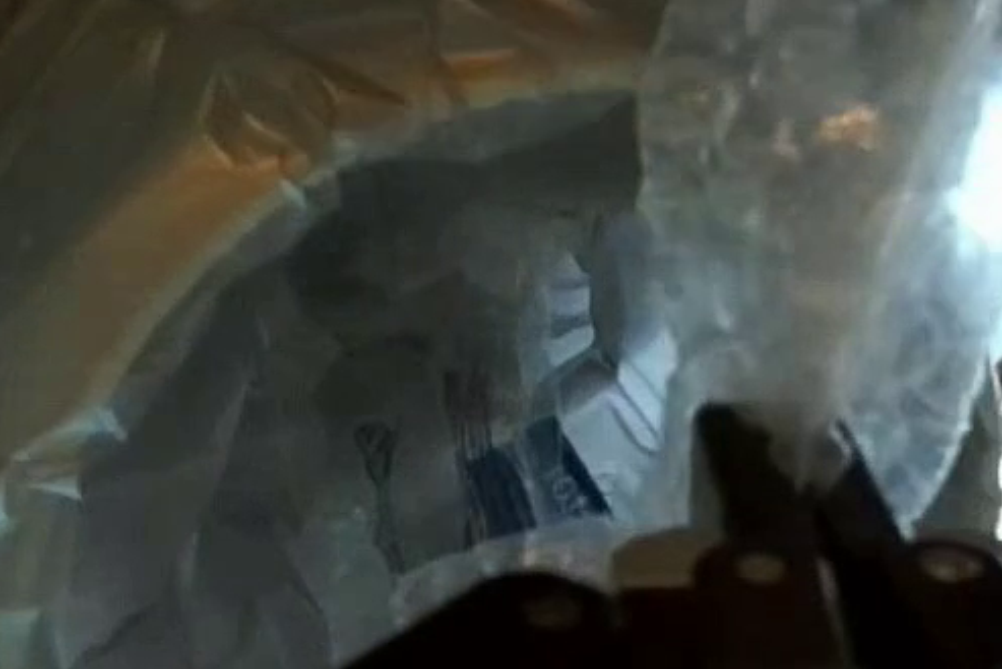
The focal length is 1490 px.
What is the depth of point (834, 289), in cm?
16.3
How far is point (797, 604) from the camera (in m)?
0.122
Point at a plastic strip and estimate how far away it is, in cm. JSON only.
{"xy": [816, 118], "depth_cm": 16.6}
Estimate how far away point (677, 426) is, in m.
0.170
